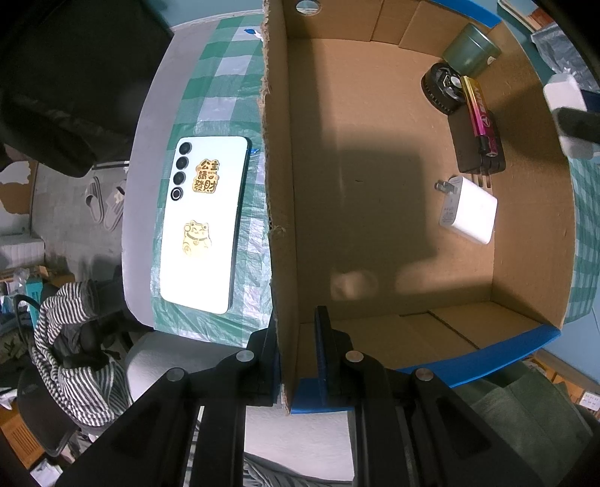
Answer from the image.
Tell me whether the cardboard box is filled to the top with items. No, most of the bottom of the box is bare.
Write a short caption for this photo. A white phone lies on a table beside an open cardboard box holding a few small items.
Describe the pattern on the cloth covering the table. The cloth has a green and white checked pattern.
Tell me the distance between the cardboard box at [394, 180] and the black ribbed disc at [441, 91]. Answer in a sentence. The straight-line distance between the cardboard box at [394, 180] and the black ribbed disc at [441, 91] is 11.1 centimeters.
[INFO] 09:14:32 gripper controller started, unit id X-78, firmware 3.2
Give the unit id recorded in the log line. X-78
